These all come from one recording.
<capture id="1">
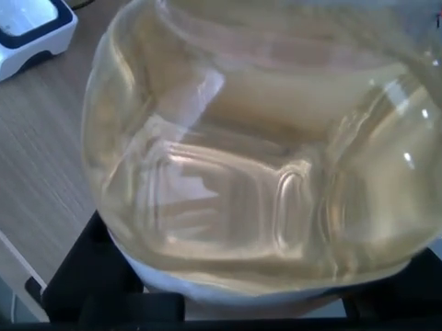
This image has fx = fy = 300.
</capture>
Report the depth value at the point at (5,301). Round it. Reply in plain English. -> 0.82m from the camera.
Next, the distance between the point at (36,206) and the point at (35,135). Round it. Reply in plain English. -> Roughly 0.09m in a straight line.
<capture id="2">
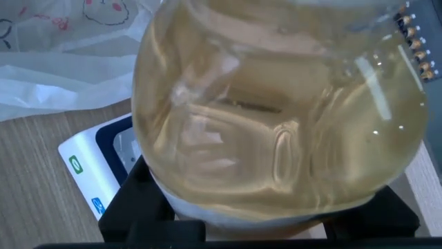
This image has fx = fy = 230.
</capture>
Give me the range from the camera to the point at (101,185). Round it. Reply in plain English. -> Depth: 0.20m.
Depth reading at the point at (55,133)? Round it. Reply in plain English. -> Roughly 0.23m from the viewpoint.
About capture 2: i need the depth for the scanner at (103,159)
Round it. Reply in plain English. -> 0.21m or so.
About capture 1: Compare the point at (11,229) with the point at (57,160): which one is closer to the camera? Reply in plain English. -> The point at (11,229) is nearer.
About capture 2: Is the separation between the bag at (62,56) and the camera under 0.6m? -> yes
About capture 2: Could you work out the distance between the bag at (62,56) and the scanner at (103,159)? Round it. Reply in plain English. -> I'd say 0.14m.
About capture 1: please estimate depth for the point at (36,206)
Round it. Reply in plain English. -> 0.33m from the camera.
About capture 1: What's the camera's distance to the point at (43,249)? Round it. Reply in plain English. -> Somewhere near 0.32m.
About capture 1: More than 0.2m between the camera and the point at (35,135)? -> yes
